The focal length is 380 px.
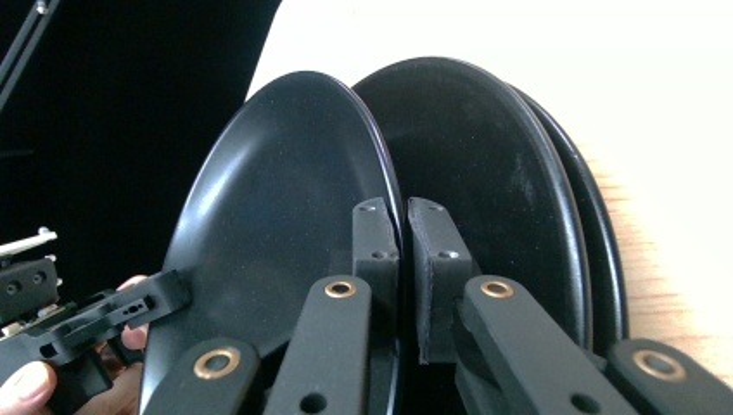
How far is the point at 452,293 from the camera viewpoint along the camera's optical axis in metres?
0.08

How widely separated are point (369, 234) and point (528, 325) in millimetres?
40

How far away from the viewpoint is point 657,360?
54 mm

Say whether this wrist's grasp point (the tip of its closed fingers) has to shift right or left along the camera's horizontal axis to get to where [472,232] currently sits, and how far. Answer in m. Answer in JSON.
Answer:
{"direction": "right", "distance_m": 0.024}

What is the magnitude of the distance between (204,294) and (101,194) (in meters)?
0.90

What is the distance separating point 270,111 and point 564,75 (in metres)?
0.15

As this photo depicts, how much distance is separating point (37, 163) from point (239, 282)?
96.5 centimetres

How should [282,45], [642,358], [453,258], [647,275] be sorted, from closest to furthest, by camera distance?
[642,358], [453,258], [647,275], [282,45]

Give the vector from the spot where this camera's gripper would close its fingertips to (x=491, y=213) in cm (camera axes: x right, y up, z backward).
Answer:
(3.0, 0.7, -0.4)

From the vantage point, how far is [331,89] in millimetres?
168

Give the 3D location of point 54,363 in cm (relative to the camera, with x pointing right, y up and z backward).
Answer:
(-16.8, -8.4, -20.2)

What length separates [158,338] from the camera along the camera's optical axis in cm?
22.8

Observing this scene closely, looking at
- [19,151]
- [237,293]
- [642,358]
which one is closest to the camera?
[642,358]

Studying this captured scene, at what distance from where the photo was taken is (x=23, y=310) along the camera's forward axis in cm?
24.0

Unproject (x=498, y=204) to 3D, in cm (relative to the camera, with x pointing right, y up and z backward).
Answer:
(4.1, 0.1, -11.4)

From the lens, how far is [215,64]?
912 millimetres

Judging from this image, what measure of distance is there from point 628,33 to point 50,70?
1.07 m

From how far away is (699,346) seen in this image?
85 millimetres

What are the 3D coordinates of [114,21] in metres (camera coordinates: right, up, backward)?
(-0.550, 0.411, -0.819)

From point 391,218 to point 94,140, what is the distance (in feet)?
3.40

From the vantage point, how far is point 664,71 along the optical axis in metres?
0.11

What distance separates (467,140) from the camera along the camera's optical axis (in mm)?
126

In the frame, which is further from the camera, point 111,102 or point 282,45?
point 111,102

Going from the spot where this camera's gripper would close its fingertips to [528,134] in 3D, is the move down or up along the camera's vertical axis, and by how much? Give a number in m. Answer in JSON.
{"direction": "up", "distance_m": 0.029}

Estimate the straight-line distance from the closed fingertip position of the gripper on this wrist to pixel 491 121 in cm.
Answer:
4.6

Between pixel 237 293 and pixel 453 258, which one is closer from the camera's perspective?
pixel 453 258
